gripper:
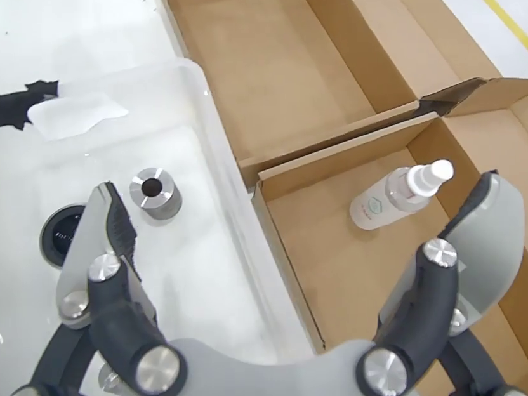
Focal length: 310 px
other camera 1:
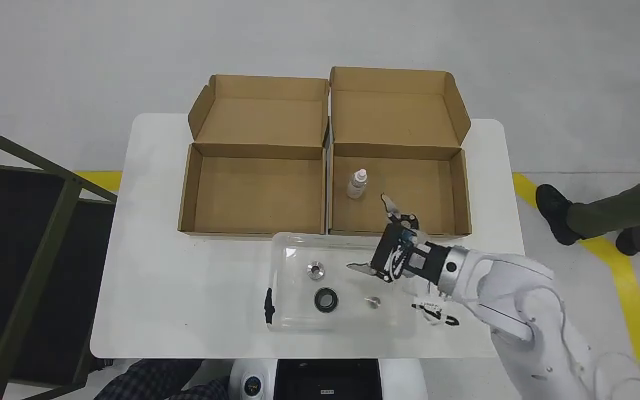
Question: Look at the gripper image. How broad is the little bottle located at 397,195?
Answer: roughly 0.039 m

